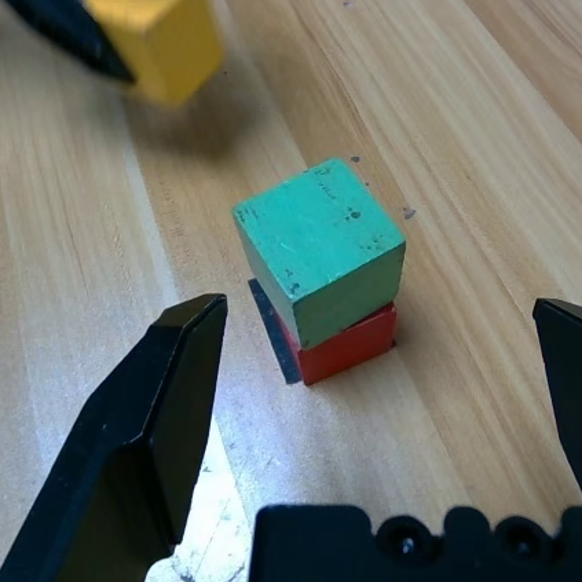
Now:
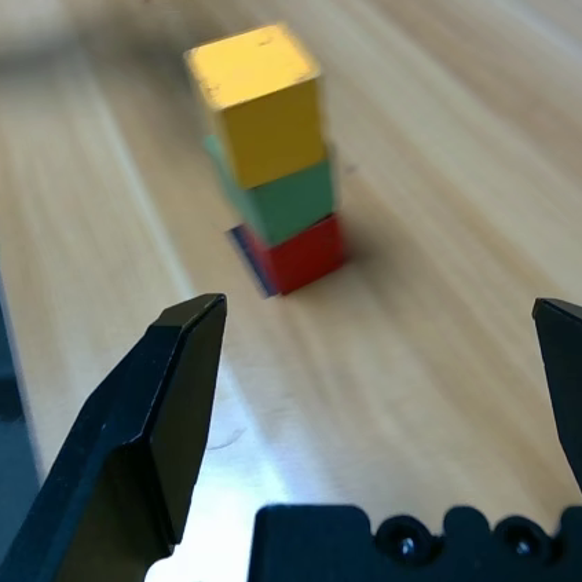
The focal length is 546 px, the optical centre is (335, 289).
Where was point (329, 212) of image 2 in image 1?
[386, 303]
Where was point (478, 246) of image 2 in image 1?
hidden
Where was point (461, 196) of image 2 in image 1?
[538, 269]
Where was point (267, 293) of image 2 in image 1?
[293, 378]
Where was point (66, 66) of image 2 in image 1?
hidden
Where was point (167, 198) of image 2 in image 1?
[178, 226]
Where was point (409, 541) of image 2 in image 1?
on the gripper
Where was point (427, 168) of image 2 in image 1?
[498, 224]
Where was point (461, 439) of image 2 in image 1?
out of view
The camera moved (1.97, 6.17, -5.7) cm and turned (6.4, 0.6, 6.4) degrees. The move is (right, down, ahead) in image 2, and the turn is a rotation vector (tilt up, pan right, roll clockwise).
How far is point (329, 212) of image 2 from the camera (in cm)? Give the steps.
Match in image 1: (386, 303)
Lens distortion: small
Corrected for the turn = (386, 303) rotated by (-6.4, -0.6, -6.4) degrees = (385, 359)
Shift in y = 359 − 212 = 147 px
Pixels from centre = 359 − 289 = 70 px
Depth = (focal length × move down − pixels from centre × move ahead) / shift = (546 × 6.17 − 70 × (-5.7)) / 147 = (3368.82 − (-399)) / 147 = 3767.82 / 147 = 25.6 cm
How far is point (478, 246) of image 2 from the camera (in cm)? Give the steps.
Match in image 1: hidden, so can't triangulate
Depth by eye ≈ 28.6 cm
